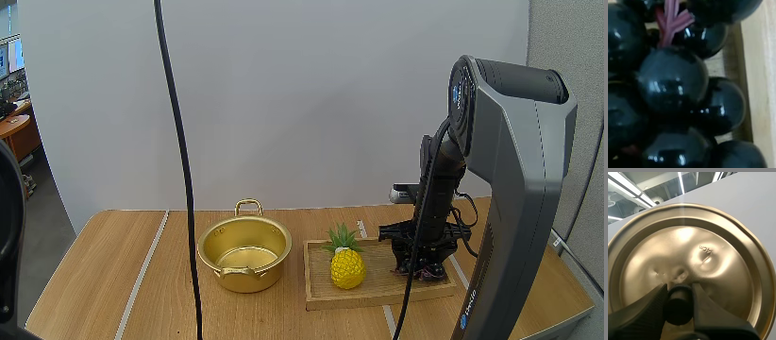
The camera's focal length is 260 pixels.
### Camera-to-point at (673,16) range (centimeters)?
8.1

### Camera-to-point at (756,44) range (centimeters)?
10.5

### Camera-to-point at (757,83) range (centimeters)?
10.6

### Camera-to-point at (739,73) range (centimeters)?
11.7

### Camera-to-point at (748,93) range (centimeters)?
10.8

